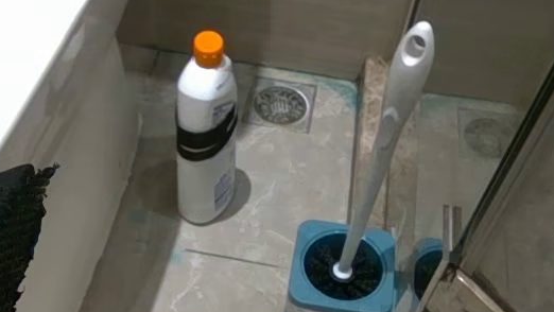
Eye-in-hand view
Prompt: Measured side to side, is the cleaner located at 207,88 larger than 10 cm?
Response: no

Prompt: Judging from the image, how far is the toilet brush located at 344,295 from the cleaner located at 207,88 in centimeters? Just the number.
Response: 25.9

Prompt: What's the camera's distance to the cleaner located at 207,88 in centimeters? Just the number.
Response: 72.1

